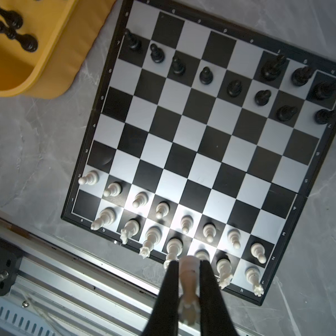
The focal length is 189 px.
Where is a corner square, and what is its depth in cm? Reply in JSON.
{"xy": [86, 203], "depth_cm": 24.5}
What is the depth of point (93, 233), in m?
0.267
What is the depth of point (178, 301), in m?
0.071
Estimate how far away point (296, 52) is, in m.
0.212
